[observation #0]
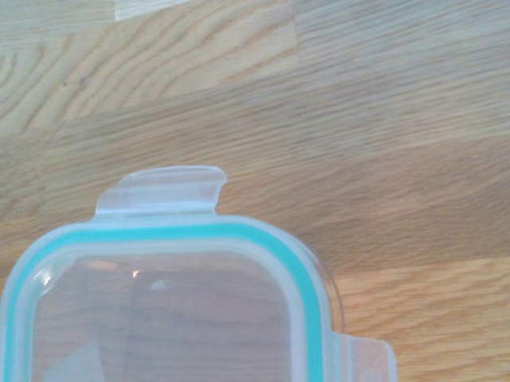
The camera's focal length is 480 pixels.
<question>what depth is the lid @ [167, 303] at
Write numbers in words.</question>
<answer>twenty-three centimetres</answer>
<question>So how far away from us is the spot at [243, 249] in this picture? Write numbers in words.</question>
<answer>twenty-three centimetres</answer>
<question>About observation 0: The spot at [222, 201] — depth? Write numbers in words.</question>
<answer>twenty-four centimetres</answer>
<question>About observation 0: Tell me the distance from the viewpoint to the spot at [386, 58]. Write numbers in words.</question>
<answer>twenty-two centimetres</answer>
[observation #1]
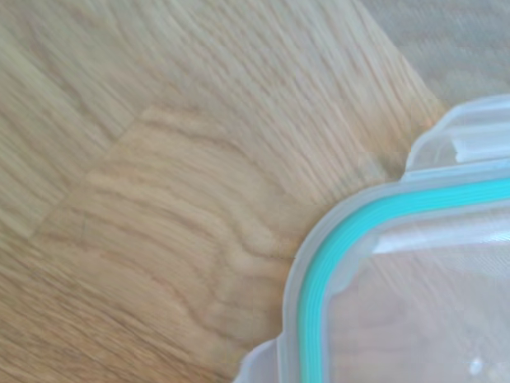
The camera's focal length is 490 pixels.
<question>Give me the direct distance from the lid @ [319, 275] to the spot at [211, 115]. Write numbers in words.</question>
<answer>six centimetres</answer>
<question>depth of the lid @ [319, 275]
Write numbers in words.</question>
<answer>fifteen centimetres</answer>
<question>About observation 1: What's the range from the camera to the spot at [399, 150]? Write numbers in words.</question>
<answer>fifteen centimetres</answer>
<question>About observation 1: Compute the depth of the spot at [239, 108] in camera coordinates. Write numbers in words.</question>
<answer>thirteen centimetres</answer>
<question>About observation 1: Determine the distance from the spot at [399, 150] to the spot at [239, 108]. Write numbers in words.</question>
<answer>five centimetres</answer>
